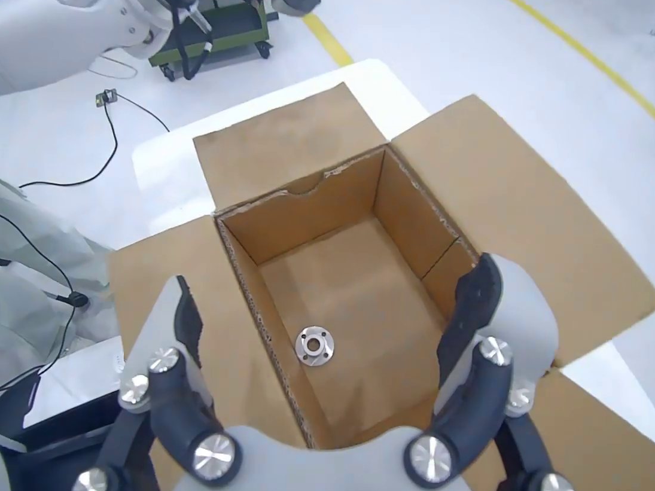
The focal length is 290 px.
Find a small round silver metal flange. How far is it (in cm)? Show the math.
Position in the image: (314, 347)
Edges: (314, 326), (314, 366)
Apparent size = 366 - 326 = 40 px
True size ≈ 5.6 cm
Distance = focal length × true size / apparent size = 290 × 5.6 / 40 = 40.6 cm
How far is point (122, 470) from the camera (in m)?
0.066
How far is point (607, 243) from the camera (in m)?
0.262
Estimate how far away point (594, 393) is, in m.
0.374
